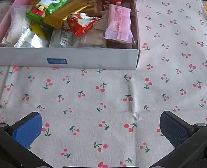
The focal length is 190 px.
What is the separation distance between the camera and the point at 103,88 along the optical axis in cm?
29.0

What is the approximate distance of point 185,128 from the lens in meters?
0.10

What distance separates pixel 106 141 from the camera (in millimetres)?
245

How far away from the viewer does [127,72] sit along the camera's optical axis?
0.31 meters

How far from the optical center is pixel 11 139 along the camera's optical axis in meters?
0.08

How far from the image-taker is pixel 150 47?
0.34 meters

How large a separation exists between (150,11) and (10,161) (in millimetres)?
404

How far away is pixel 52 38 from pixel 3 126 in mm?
247

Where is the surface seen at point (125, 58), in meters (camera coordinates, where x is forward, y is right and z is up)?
(0.288, 0.033, 0.037)

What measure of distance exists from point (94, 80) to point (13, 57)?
14.0cm

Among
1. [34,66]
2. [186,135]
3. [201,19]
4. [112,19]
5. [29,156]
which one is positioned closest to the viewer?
[29,156]

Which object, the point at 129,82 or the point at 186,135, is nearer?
the point at 186,135

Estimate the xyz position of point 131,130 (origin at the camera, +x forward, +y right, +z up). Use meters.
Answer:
(0.253, 0.036, -0.061)

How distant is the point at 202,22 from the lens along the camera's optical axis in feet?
1.24

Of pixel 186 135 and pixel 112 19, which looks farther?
pixel 112 19

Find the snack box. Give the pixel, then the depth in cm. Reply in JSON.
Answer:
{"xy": [64, 59], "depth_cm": 29.4}

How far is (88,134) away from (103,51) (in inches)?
4.57

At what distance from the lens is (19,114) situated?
0.875 feet
